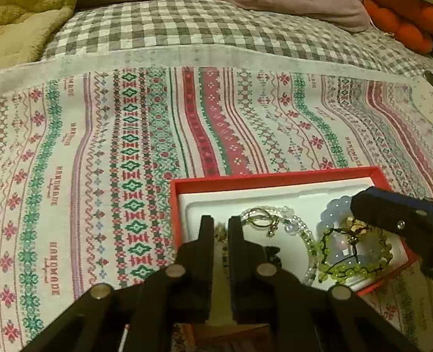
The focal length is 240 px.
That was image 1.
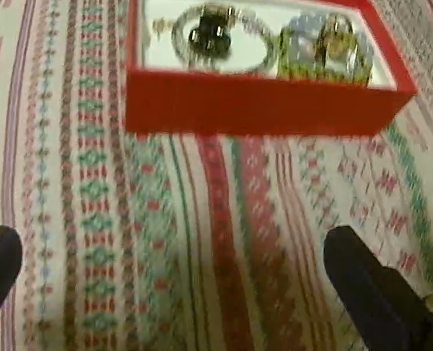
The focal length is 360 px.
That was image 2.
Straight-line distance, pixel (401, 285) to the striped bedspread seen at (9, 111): 8.3 in.
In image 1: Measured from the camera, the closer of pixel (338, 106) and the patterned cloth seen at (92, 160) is the patterned cloth seen at (92, 160).
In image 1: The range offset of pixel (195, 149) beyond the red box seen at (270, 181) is 2.4 in.
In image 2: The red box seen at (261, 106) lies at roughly 7.6 in from the camera.
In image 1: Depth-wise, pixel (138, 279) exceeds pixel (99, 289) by 3.1 in.
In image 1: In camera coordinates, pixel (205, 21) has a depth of 12.1 in.
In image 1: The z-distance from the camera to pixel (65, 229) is 6.1 in.
